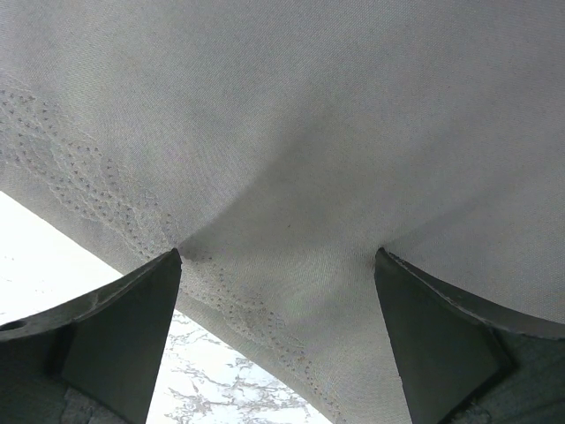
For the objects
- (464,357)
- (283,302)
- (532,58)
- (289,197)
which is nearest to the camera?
(464,357)

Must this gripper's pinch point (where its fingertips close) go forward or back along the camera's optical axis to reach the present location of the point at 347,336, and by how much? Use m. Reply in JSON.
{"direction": "forward", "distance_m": 0.023}

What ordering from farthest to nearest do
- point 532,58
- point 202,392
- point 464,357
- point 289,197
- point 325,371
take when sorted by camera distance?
point 202,392 → point 325,371 → point 289,197 → point 532,58 → point 464,357

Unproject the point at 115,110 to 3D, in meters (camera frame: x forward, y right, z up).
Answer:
(0.132, -0.064, 0.039)

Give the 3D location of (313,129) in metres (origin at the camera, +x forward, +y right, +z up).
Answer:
(0.125, 0.012, 0.030)

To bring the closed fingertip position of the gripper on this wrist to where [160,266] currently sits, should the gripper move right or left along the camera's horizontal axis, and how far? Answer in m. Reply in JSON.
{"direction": "left", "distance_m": 0.042}

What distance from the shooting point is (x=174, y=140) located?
0.441 feet

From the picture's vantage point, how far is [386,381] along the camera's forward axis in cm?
18.2

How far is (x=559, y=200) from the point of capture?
4.92 inches

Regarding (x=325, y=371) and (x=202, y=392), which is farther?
(x=202, y=392)

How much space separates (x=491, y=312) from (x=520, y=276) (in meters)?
0.077

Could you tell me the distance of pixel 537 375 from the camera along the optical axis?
56 millimetres

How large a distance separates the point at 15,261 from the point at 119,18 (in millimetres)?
154

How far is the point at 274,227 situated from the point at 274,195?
0.049ft

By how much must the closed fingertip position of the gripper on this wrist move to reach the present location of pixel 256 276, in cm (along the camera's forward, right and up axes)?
(1.2, -0.9, -0.9)

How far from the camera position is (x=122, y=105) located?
0.428 feet

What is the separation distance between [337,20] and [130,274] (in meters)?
0.107

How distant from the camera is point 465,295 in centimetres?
9.5

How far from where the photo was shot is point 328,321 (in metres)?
0.169

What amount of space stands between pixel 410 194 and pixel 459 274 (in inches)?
1.75

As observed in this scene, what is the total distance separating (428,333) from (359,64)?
86 millimetres

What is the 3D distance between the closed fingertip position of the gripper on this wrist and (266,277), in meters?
0.016

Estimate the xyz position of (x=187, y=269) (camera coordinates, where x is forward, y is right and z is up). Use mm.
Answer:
(163, -44, -27)

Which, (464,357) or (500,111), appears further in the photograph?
(500,111)

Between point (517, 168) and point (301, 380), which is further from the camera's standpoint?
point (301, 380)

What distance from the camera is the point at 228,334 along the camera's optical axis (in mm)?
179

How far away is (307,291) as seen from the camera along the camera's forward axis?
0.161 m
